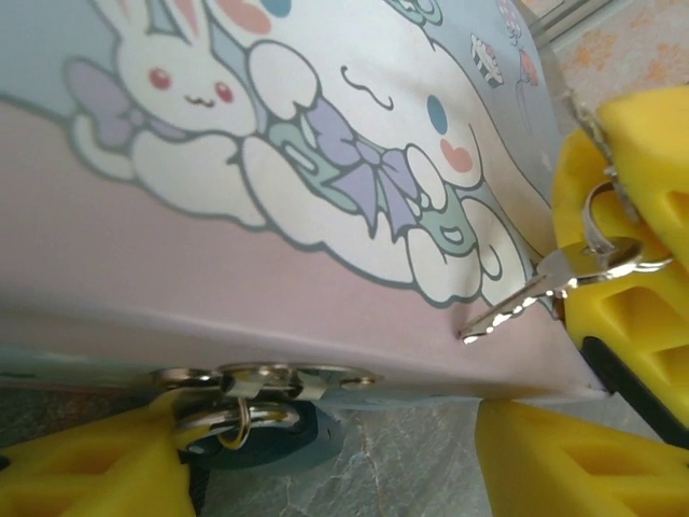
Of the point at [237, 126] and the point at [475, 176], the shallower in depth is the point at [237, 126].
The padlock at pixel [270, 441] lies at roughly 7.8 centimetres from the camera.
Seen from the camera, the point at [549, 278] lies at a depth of 6.9 centimetres.
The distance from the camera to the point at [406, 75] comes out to 7.1 centimetres.
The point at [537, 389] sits 7.4 centimetres from the camera.
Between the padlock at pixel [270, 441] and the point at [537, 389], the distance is 4.9 centimetres.
